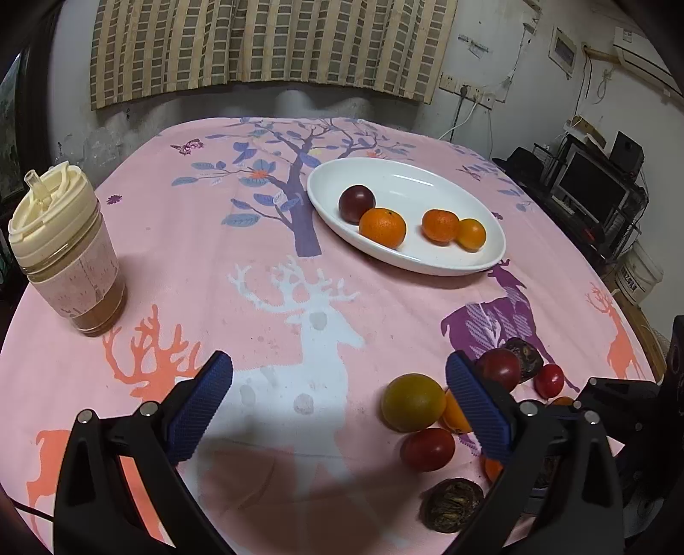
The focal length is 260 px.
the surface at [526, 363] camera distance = 17 centimetres
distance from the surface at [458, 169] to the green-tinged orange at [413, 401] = 57 centimetres
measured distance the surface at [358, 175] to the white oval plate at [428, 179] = 12 centimetres
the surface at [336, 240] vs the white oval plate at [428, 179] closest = the surface at [336, 240]
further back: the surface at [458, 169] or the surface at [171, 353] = the surface at [458, 169]
